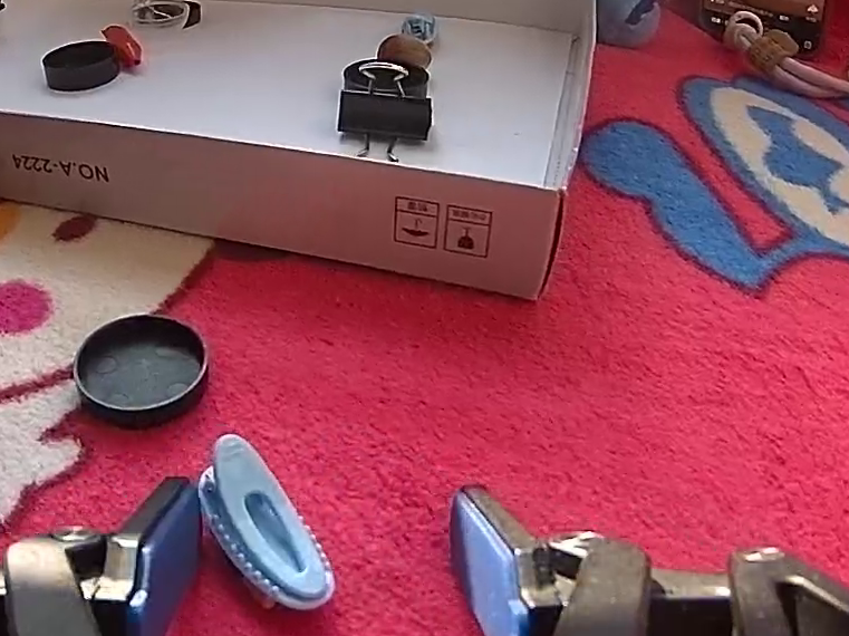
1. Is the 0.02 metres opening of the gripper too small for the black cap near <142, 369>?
yes
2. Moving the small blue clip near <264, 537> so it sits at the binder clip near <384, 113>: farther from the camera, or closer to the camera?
farther
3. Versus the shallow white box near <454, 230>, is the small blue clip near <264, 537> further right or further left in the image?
left
